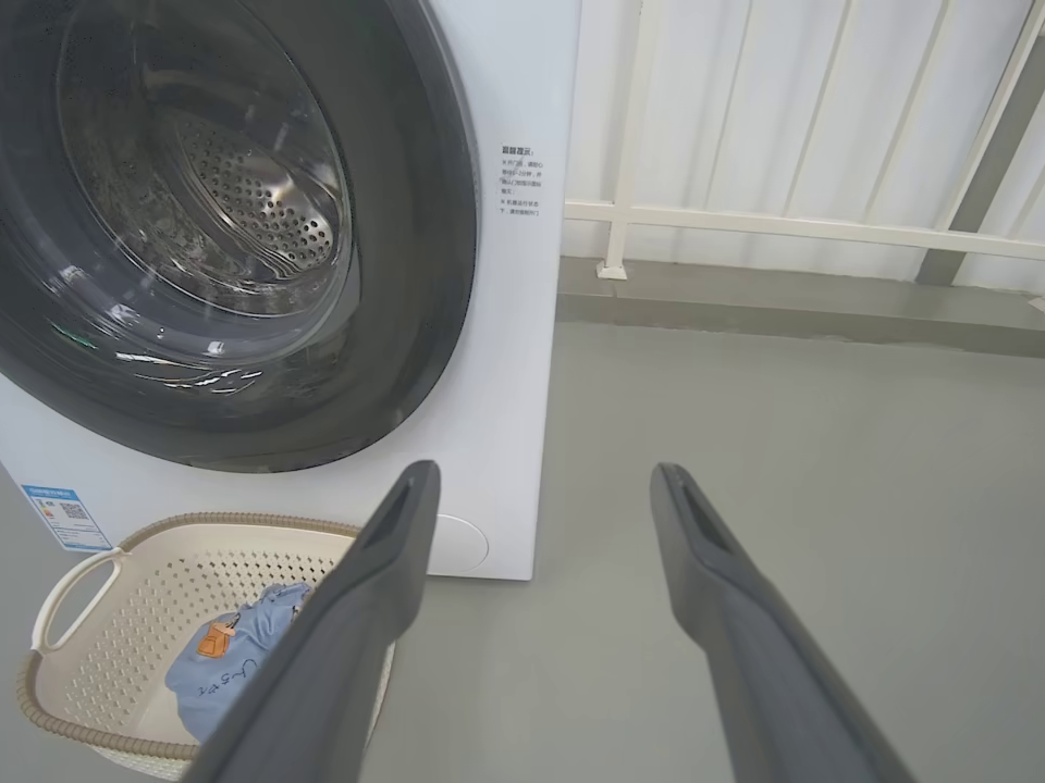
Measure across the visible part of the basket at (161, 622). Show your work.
Physical size: about 23.4 cm
Edges: (74, 740), (241, 514)
Apparent size = sqrt((241 - 74)^2 + (740 - 514)^2) = 281 px
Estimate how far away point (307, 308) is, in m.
0.470
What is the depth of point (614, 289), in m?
1.285
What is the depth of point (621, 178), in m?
1.214
